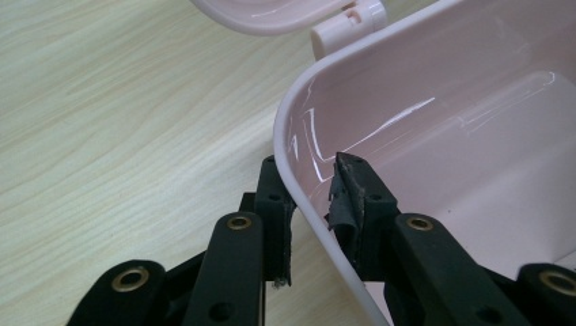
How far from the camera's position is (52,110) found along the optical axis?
23.5cm

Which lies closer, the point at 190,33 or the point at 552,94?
the point at 552,94

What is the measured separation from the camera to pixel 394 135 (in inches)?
7.90

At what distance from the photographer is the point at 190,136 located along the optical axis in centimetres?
21.7

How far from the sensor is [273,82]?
0.23m

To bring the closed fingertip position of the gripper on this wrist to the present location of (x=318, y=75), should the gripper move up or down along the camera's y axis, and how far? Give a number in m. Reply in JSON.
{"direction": "up", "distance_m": 0.038}

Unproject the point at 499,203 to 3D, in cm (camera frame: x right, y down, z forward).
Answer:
(13.3, 2.5, 18.4)

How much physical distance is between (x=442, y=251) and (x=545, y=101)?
0.21 meters

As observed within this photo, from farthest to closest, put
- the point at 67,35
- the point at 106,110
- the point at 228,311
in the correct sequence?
the point at 67,35
the point at 106,110
the point at 228,311

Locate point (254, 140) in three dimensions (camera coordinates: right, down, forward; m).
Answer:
(-0.024, -0.016, 0.212)

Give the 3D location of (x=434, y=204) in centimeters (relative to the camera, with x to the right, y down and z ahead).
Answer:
(9.3, 2.6, 18.7)

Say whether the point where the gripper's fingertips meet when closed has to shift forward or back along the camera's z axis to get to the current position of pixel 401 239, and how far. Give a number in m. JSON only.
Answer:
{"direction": "back", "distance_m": 0.044}

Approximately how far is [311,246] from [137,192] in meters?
0.13

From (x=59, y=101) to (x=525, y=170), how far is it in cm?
34.7

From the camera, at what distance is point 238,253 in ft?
0.21

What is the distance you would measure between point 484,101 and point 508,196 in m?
0.07

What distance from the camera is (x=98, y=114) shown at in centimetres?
23.0

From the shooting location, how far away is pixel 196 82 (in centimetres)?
23.2

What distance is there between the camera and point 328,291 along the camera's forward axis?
17.6 cm

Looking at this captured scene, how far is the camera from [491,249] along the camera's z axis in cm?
17.6

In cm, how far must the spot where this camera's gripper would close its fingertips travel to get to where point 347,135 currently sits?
8.7

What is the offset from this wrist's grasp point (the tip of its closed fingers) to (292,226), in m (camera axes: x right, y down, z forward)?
(-0.006, 0.033, 0.076)

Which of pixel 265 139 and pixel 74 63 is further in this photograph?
pixel 74 63

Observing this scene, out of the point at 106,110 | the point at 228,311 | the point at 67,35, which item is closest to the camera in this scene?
the point at 228,311

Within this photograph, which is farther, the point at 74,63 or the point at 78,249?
the point at 74,63

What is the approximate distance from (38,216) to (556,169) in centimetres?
35.1

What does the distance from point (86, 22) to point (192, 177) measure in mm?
187
